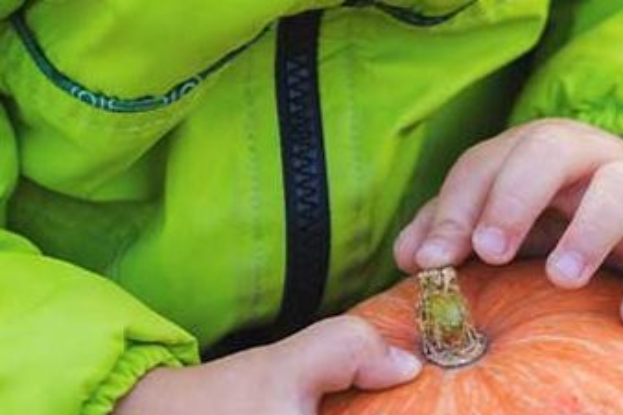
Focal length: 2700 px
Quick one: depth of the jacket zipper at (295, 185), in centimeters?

approximately 82.7 centimetres

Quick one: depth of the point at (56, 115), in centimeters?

approximately 80.2 centimetres

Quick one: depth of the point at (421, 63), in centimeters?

approximately 84.5 centimetres

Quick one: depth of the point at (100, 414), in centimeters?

approximately 76.2 centimetres

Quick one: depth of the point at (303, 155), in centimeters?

approximately 82.6 centimetres

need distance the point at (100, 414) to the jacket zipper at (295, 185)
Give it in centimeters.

approximately 10.7 centimetres

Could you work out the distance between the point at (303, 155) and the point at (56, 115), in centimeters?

approximately 7.7 centimetres

